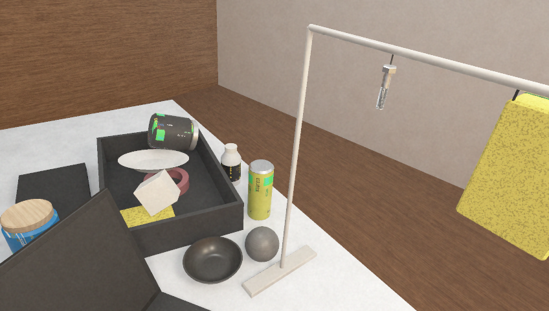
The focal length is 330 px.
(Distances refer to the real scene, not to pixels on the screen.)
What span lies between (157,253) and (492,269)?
200.3cm

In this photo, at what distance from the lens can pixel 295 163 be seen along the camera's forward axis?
48.5cm

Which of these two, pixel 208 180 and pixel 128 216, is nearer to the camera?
pixel 128 216

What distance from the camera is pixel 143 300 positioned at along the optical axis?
513 mm

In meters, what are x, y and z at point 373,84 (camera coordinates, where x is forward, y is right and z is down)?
(2.775, 0.842, -0.605)

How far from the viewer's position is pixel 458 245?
2030 millimetres

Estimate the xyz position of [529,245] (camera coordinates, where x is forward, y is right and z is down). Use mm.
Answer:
(267, 209, 74)

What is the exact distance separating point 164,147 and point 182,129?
63 mm

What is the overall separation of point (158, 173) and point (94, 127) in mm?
500

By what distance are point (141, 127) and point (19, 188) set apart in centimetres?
39.9

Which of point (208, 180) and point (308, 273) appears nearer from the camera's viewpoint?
point (308, 273)

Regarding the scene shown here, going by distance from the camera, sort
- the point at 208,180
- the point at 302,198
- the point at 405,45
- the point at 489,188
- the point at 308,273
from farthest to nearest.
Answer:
1. the point at 405,45
2. the point at 302,198
3. the point at 208,180
4. the point at 308,273
5. the point at 489,188

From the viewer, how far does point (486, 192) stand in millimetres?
282

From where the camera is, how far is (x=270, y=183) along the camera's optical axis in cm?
68.3

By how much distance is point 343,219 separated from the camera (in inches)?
85.09

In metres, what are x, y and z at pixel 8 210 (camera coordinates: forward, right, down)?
(0.529, -0.433, 0.089)

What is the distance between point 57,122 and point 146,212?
0.61m

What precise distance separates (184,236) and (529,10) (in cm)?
237.5

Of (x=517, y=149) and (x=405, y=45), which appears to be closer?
(x=517, y=149)

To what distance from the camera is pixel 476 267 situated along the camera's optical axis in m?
1.89

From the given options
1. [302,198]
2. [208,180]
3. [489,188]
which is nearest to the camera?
[489,188]

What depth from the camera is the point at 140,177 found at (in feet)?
2.73

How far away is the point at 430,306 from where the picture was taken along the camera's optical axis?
1.65 metres
